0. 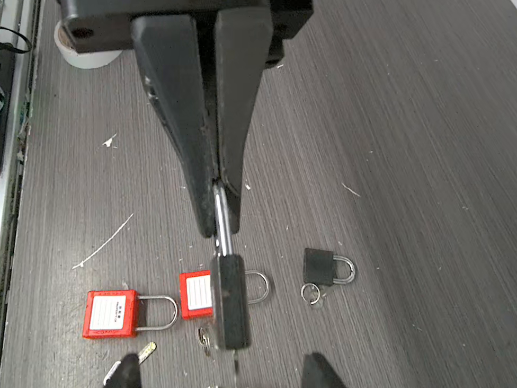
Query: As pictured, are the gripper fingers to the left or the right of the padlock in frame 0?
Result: Right
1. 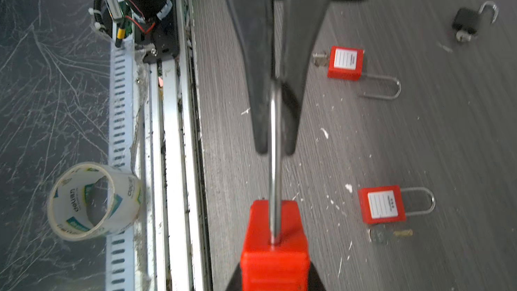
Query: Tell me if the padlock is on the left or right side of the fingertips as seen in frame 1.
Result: Right
